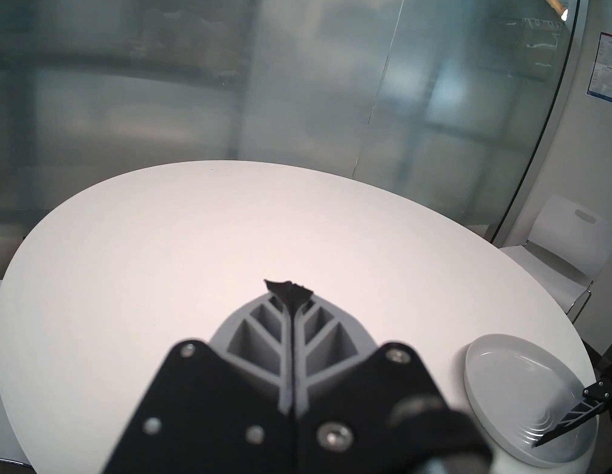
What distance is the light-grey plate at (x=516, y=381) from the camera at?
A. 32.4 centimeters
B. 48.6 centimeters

A. 32.4 centimeters

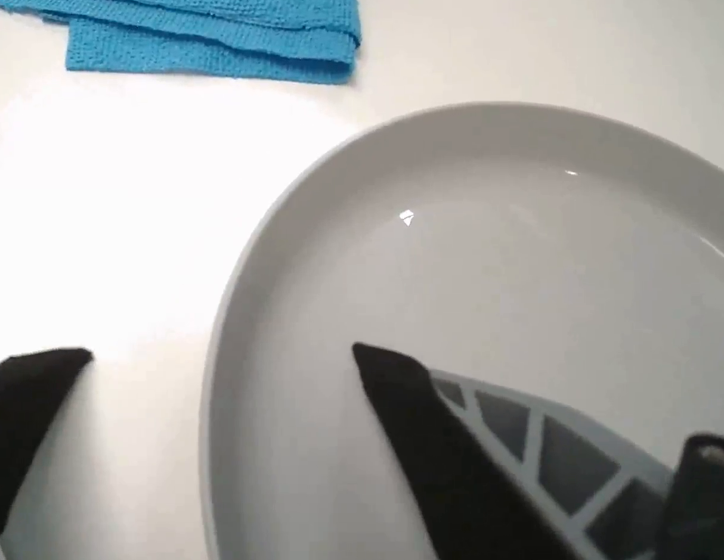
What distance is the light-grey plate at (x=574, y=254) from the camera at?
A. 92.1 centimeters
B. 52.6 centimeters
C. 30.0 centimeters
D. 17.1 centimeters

D. 17.1 centimeters

